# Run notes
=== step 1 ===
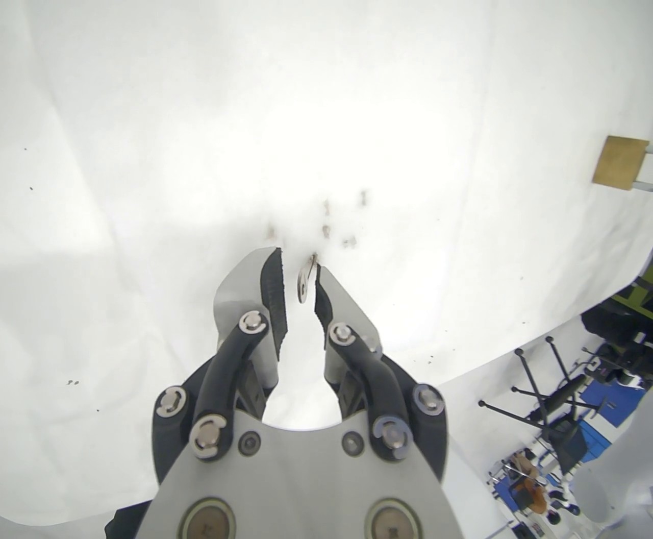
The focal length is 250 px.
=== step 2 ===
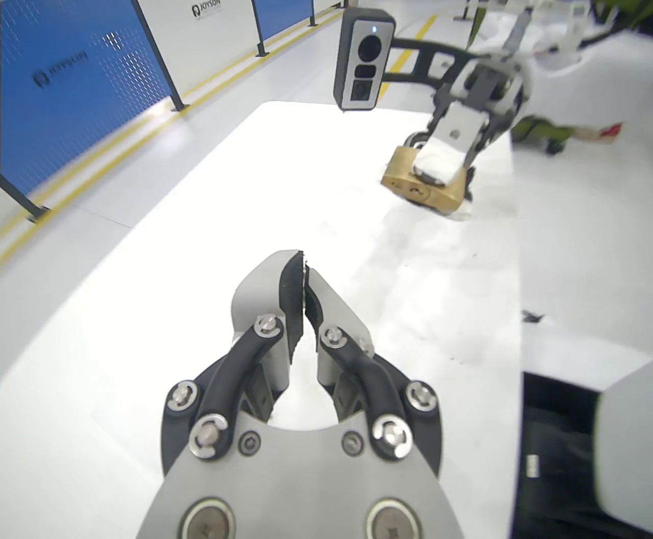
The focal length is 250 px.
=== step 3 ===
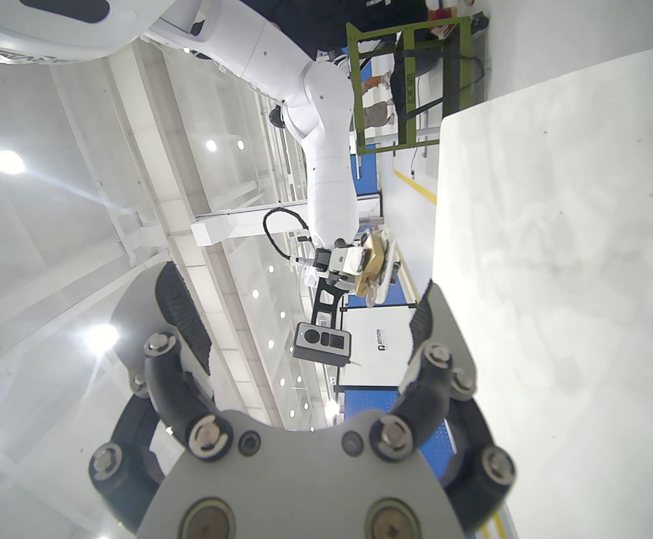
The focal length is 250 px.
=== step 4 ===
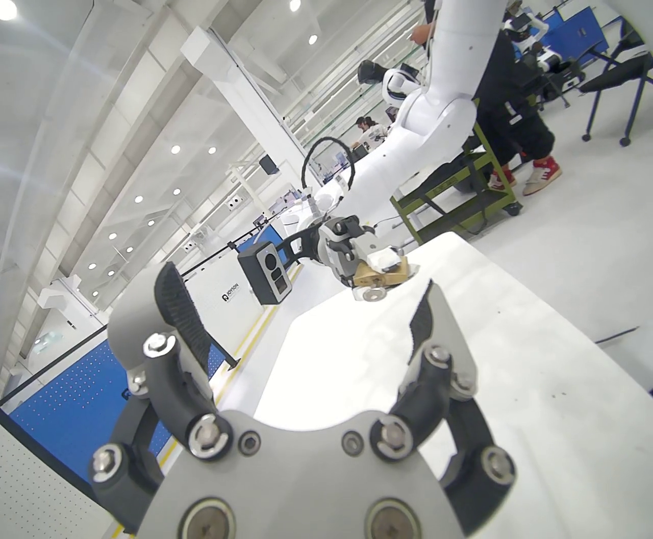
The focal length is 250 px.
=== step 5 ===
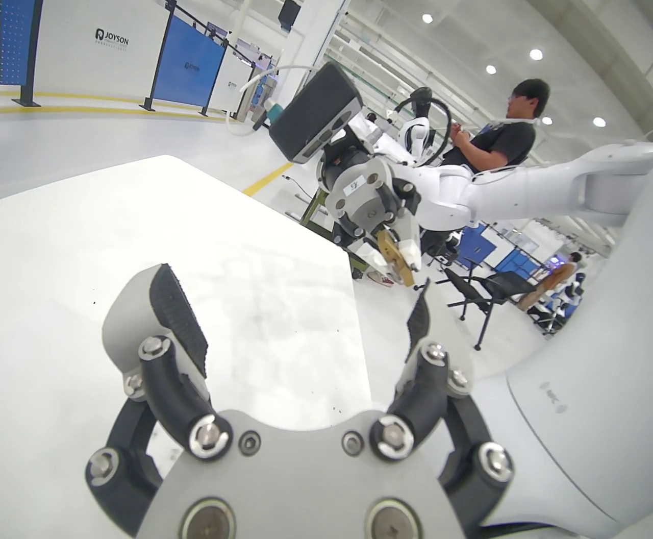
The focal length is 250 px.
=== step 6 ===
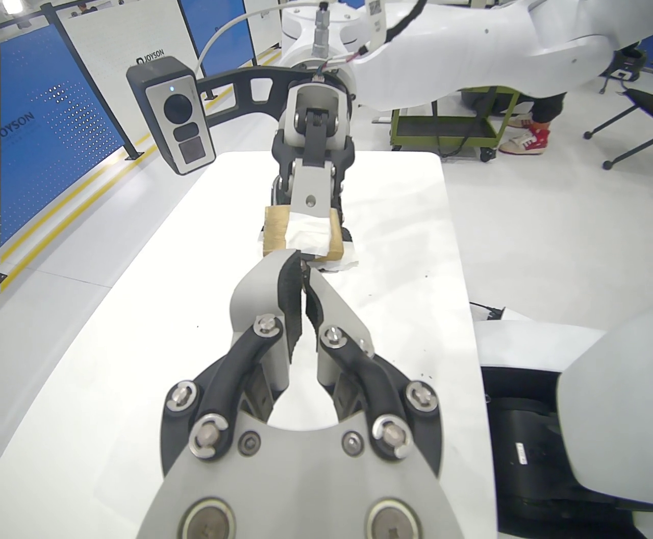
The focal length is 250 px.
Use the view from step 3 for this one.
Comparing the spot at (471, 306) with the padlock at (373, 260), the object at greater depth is the spot at (471, 306).
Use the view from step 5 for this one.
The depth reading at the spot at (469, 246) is 452.4 centimeters.
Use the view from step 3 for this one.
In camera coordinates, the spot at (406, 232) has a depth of 398.7 centimeters.
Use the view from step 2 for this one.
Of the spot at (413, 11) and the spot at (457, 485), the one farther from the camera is the spot at (413, 11).
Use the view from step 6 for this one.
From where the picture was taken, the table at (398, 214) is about 46.6 centimeters away.
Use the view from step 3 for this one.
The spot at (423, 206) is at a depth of 296.2 centimeters.
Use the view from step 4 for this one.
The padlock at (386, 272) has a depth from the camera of 20.0 centimeters.
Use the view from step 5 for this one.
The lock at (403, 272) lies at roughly 19.1 centimeters from the camera.
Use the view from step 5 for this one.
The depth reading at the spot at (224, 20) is 388.0 centimeters.
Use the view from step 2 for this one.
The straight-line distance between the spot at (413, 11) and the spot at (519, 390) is 520.3 centimeters.
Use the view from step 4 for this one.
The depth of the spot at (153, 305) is 8.6 centimeters.
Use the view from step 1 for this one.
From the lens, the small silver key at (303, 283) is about 14.8 centimeters away.
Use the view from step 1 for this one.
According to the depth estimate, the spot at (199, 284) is 13.2 centimeters from the camera.
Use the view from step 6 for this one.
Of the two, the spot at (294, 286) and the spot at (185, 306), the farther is the spot at (185, 306).
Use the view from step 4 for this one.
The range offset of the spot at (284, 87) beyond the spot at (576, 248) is 366.4 centimeters.
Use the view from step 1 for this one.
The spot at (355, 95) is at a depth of 11.4 centimeters.
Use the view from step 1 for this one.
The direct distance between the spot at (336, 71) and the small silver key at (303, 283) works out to 10.7 centimeters.
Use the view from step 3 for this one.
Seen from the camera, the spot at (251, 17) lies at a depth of 32.9 centimeters.
